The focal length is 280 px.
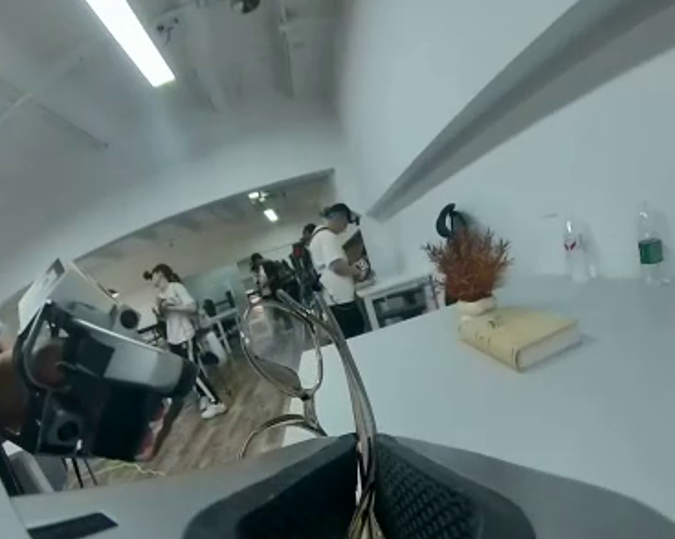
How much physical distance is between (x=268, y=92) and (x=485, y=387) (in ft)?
11.66

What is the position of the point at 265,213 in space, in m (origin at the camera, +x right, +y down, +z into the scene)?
(-1.132, -0.880, 4.333)

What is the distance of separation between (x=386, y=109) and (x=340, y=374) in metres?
1.69

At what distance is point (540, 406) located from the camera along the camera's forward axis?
11.19 inches

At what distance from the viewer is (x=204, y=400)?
97.44 inches

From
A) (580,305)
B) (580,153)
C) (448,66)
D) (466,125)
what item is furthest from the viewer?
(466,125)

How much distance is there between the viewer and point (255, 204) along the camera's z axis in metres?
4.31

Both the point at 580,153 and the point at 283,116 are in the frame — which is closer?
the point at 580,153

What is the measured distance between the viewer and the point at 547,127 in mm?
748

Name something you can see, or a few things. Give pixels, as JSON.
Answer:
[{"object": "glasses", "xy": [279, 341]}]

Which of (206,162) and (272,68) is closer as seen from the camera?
(272,68)

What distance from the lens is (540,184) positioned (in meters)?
0.86

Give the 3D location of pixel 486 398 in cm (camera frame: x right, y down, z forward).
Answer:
(22.3, 19.2, 35.2)

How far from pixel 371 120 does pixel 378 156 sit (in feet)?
0.93

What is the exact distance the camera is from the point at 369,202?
2.69m

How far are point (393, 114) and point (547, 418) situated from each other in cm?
177.9

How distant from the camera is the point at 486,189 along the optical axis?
1188 mm

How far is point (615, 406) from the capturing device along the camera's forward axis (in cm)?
21.5
